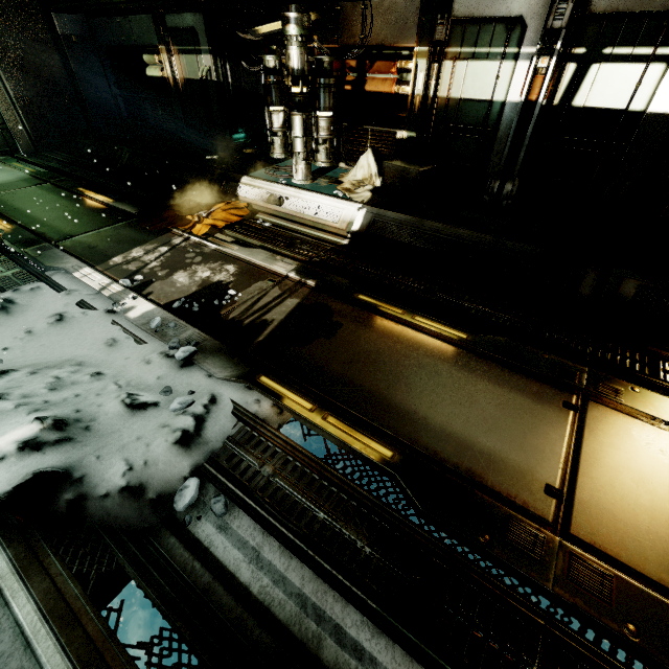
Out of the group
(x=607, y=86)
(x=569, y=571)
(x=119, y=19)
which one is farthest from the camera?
(x=119, y=19)

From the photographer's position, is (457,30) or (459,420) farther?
(457,30)

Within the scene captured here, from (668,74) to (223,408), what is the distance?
21.6ft

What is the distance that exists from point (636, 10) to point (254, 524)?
6.96 meters

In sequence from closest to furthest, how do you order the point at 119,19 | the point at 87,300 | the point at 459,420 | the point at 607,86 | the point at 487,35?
1. the point at 459,420
2. the point at 87,300
3. the point at 607,86
4. the point at 487,35
5. the point at 119,19

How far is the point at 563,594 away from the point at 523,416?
4.22ft

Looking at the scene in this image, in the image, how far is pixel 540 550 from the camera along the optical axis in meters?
2.04

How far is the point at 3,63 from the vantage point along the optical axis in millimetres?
8773

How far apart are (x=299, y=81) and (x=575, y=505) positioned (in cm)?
662

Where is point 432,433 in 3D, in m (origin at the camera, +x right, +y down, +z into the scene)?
(0.80, 0.80, 2.72)

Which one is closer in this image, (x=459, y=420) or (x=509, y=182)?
(x=459, y=420)

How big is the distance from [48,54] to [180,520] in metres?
13.5

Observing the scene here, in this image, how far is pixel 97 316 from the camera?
3799 millimetres

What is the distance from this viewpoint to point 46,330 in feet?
11.6

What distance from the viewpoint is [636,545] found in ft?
6.94

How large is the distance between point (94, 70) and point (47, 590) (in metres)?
14.1

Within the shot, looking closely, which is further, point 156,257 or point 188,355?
point 156,257

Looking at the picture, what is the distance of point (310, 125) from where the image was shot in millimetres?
6289

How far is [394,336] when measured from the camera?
12.0 ft

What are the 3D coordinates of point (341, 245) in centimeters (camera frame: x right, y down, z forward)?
(11, -145, 542)

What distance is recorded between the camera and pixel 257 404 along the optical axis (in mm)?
2896

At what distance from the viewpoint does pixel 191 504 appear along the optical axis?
2.27 metres

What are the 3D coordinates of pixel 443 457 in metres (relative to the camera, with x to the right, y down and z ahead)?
(0.84, 0.94, 2.56)
